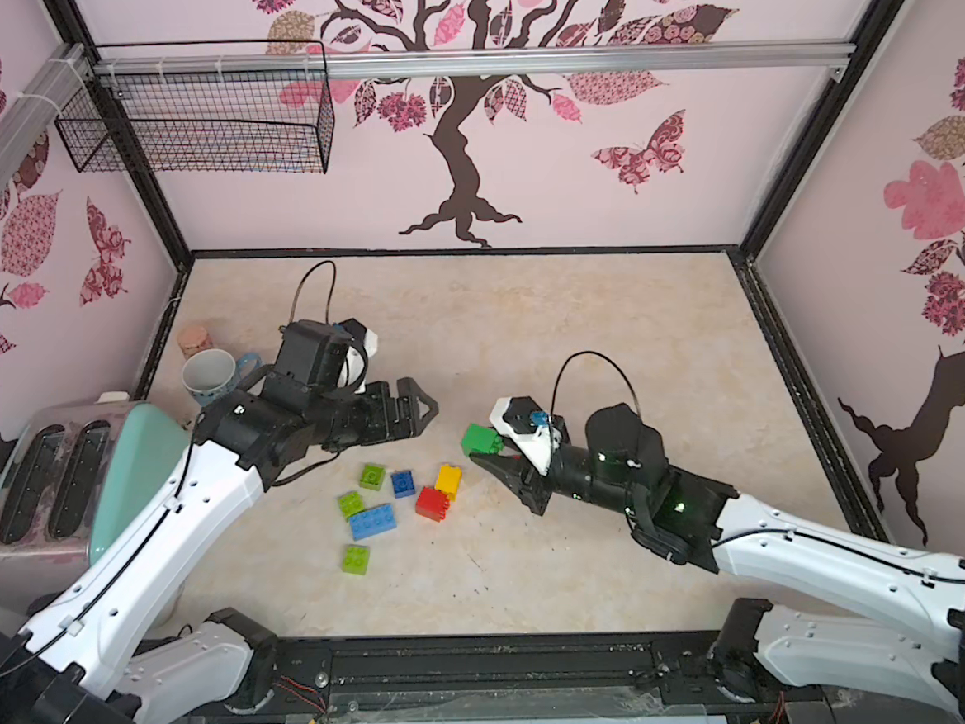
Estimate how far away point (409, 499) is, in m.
0.90
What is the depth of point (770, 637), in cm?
63.3
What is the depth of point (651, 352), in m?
1.08
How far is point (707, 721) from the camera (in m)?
0.72
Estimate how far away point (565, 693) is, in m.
0.74
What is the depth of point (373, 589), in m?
0.83
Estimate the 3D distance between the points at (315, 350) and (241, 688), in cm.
38.2
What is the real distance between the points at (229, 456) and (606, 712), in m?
0.58
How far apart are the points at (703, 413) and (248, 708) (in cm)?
79.5
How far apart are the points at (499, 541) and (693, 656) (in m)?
0.28
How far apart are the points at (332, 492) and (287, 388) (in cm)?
40.2
